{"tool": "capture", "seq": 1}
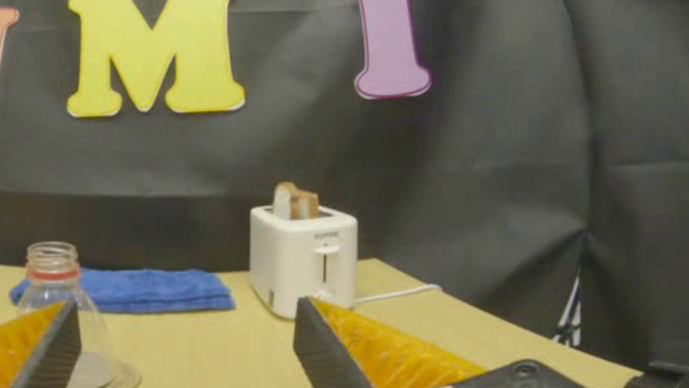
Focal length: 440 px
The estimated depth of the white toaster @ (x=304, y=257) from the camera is 57.5 cm.
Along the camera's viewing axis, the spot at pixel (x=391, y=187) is 82.4 cm out.
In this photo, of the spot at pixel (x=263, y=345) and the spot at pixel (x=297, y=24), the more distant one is the spot at pixel (x=297, y=24).
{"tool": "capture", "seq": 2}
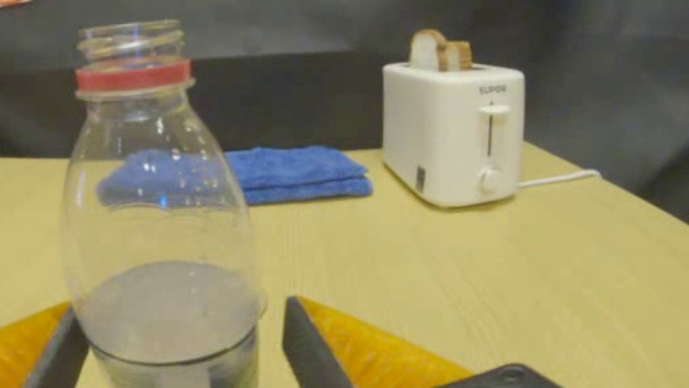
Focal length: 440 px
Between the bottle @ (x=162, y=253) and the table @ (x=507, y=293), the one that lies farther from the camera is the table.
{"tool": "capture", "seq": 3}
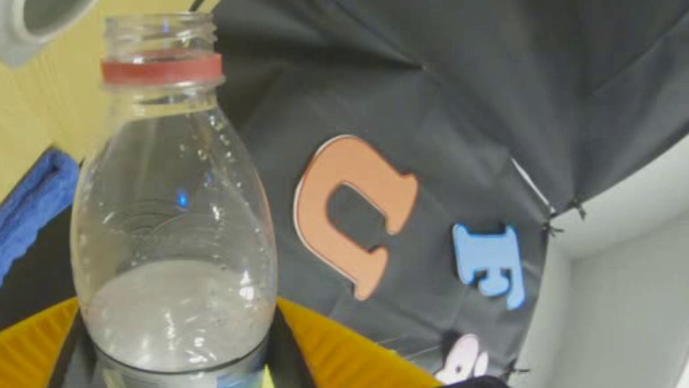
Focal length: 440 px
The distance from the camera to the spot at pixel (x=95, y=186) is 8.9 cm.
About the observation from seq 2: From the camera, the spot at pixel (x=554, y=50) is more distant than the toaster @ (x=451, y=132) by 16.2 cm.
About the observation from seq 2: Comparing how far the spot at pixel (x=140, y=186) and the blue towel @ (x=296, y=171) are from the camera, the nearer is the spot at pixel (x=140, y=186).
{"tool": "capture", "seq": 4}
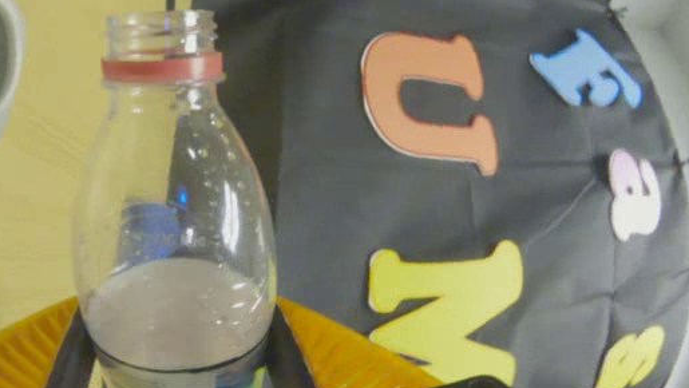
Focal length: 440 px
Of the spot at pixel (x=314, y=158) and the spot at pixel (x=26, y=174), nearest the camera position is the spot at pixel (x=26, y=174).
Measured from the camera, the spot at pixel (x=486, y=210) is 79.1 cm away.
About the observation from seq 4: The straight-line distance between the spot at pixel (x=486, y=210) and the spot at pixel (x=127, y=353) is 76.6 cm.
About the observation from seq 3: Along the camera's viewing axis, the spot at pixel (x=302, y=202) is 80.4 cm out.
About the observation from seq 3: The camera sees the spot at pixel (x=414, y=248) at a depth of 101.1 cm.
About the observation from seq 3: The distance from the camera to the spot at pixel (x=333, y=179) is 86.7 cm.
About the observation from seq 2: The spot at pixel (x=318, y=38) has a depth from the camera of 60.9 cm.
